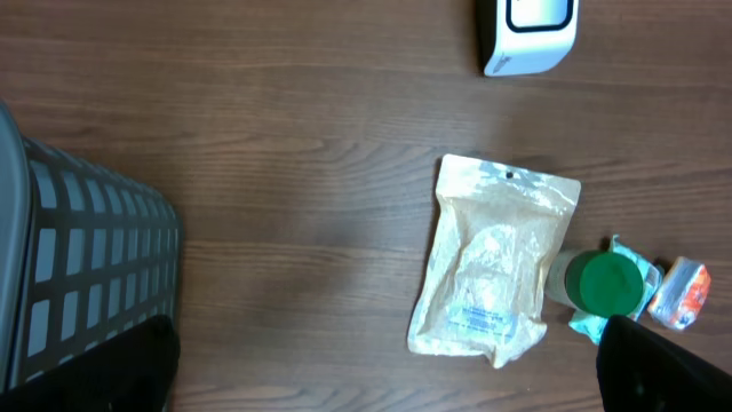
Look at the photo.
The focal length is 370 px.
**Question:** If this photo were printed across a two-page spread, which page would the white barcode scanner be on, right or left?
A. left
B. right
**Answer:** B

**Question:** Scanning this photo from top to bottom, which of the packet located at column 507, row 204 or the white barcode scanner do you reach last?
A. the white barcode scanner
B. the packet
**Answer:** B

